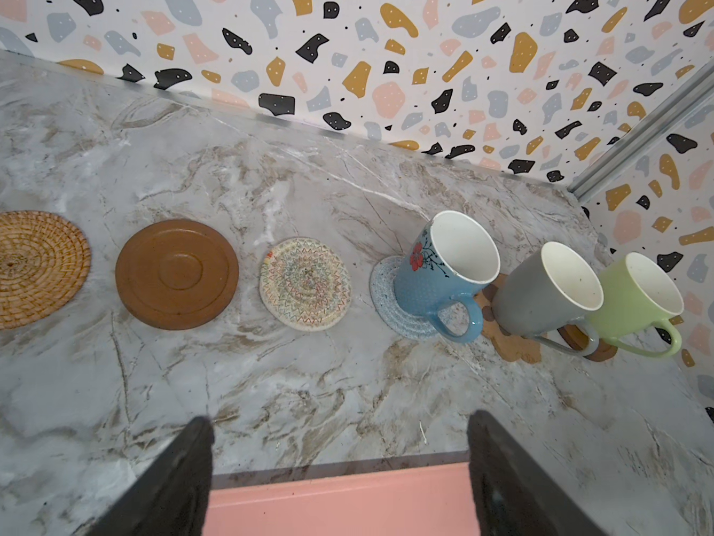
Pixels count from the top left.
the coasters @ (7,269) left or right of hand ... left
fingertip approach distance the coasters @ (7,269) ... 0.20 m
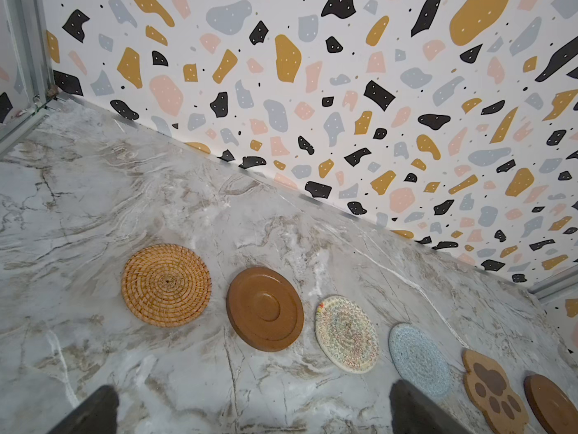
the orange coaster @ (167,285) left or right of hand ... left
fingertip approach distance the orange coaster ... 0.22 m
